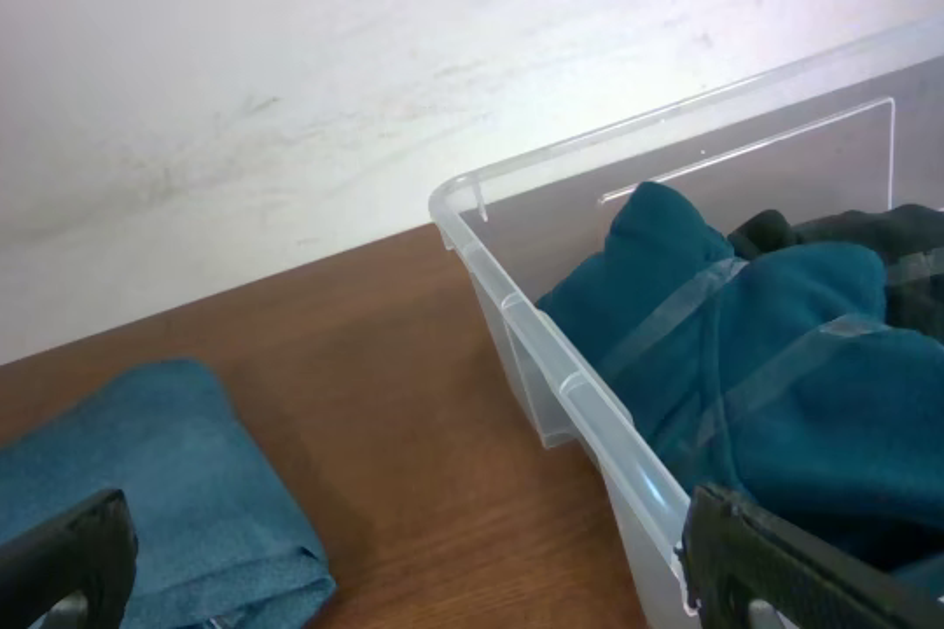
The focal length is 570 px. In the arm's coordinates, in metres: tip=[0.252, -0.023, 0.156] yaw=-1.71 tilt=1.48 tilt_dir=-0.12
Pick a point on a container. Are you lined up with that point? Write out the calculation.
Container: at (829, 137)
Where the gripper would land if it went straight down: below the picture
Gap right in the picture ≈ 0.237 m
Gap up in the picture ≈ 0.278 m
Picture right, in the arm's axes = (cos(yaw), sin(yaw)) = (cos(-1.71), sin(-1.71)) = (-0.139, -0.990)
Picture up, in the arm's axes = (-sin(yaw), cos(yaw)) = (0.990, -0.139)
Move = gap right * picture right + gap up * picture up = 0.237 * (-0.139, -0.990) + 0.278 * (0.990, -0.139) = (0.242, -0.273) m
Goal = tip + move = (0.252, -0.023) + (0.242, -0.273) = (0.494, -0.296) m
Distance to move = sqrt(0.242^2 + (-0.273)^2) = 0.365 m
Lined up (within 0.02 m)? 0.365 >= 0.02, so no
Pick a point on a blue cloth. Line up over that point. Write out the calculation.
Blue cloth: at (151, 439)
Where the gripper would land if it went straight down: below the picture
Gap right in the picture ≈ -0.191 m
Gap up in the picture ≈ 0.181 m
Picture right, in the arm's axes = (cos(yaw), sin(yaw)) = (cos(-1.71), sin(-1.71)) = (-0.139, -0.990)
Picture up, in the arm's axes = (-sin(yaw), cos(yaw)) = (0.990, -0.139)
Move = gap right * picture right + gap up * picture up = -0.191 * (-0.139, -0.990) + 0.181 * (0.990, -0.139) = (0.206, 0.164) m
Goal = tip + move = (0.252, -0.023) + (0.206, 0.164) = (0.458, 0.141) m
Distance to move = sqrt(0.206^2 + 0.164^2) = 0.263 m
Lined up to begin with (within 0.02 m)? 0.263 >= 0.02, so no
